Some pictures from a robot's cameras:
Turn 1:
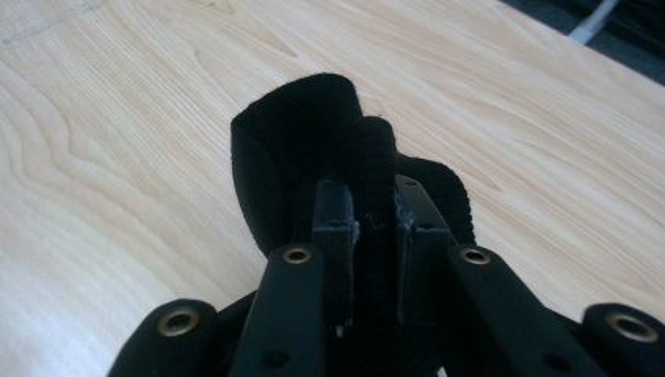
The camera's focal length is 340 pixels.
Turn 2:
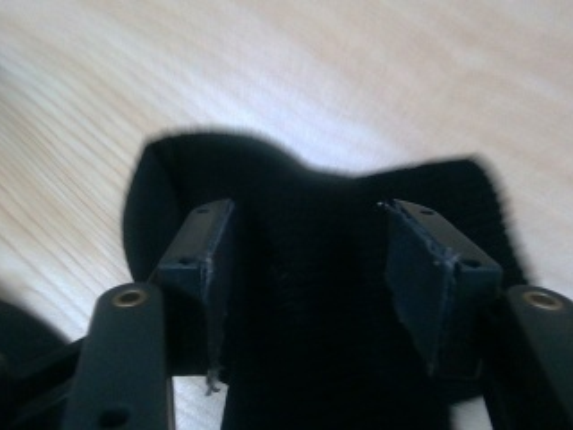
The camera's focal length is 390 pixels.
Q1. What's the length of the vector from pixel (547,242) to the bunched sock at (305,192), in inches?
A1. 3.3

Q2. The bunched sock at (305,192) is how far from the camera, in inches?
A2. 5.0

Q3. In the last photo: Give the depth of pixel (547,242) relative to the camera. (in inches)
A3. 5.3

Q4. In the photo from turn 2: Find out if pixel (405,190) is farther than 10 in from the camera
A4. no

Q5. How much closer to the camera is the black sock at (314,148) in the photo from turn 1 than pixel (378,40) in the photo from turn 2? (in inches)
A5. 2.9

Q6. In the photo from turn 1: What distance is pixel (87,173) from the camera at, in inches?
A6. 7.8

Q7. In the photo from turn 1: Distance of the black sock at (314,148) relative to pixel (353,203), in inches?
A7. 0.9

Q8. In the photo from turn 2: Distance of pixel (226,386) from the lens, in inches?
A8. 3.9

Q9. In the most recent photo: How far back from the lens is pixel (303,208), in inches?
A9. 4.8

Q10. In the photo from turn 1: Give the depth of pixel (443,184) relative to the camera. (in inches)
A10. 3.9

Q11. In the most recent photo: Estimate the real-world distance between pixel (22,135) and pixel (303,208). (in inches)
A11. 5.1

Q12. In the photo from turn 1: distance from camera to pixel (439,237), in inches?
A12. 2.8

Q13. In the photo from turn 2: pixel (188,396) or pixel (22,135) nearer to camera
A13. pixel (188,396)

